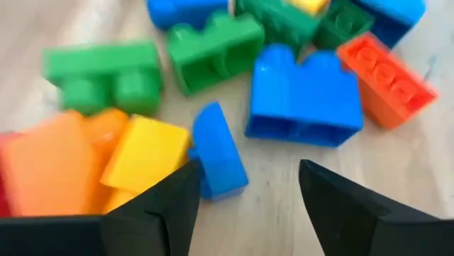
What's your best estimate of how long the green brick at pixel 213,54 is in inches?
2.4 inches

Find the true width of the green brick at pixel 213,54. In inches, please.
1.6 inches

